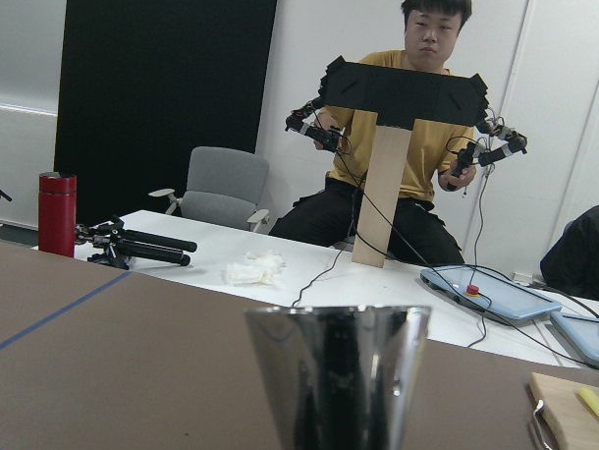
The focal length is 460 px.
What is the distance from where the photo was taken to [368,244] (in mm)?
1304

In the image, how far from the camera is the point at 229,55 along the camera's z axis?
2.410m

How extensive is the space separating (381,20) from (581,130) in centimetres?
116.1

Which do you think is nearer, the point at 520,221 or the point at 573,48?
the point at 573,48

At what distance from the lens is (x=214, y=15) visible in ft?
7.795

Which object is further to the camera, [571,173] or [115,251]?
[571,173]

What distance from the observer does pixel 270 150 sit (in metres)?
2.589

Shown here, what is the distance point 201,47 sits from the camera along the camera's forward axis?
2418 millimetres

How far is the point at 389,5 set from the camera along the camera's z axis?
2.319 m

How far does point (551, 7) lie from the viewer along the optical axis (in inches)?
86.73

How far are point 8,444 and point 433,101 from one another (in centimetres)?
111.4

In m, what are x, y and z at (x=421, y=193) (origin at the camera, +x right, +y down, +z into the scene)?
(0.451, -0.118, 1.687)

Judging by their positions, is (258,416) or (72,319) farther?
(72,319)

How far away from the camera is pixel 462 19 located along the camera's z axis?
1347 millimetres

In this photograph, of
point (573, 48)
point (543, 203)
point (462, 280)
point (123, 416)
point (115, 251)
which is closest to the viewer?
point (123, 416)

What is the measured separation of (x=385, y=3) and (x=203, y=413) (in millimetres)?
2332

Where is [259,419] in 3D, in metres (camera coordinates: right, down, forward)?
(-0.042, 0.203, 0.478)

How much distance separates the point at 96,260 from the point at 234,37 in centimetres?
178.3

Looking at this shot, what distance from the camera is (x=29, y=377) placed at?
48.7 centimetres

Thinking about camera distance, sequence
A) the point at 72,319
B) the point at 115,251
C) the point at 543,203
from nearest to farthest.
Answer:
1. the point at 72,319
2. the point at 115,251
3. the point at 543,203

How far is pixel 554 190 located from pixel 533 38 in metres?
0.774

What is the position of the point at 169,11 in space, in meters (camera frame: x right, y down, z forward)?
(-0.683, -1.123, 2.399)

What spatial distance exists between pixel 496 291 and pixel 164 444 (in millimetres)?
974
